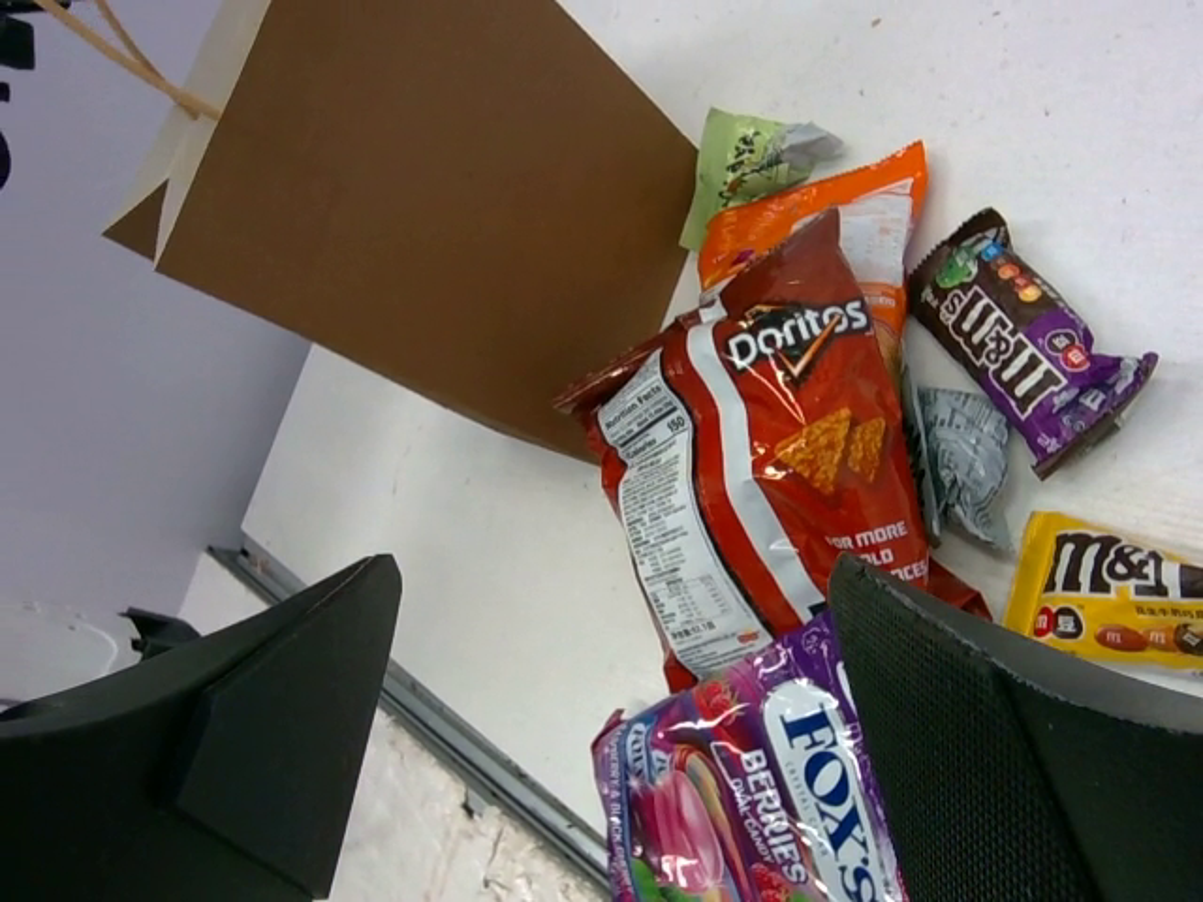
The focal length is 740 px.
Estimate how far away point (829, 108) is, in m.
0.435
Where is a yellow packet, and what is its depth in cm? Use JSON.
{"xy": [1100, 596], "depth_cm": 25.8}
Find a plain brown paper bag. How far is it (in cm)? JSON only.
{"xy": [440, 188], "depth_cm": 34.5}
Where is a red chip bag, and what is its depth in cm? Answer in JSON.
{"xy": [745, 431], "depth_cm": 31.6}
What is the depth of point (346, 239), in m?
0.320
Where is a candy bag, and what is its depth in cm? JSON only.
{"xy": [741, 797], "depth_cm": 31.4}
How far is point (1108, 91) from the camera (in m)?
0.335
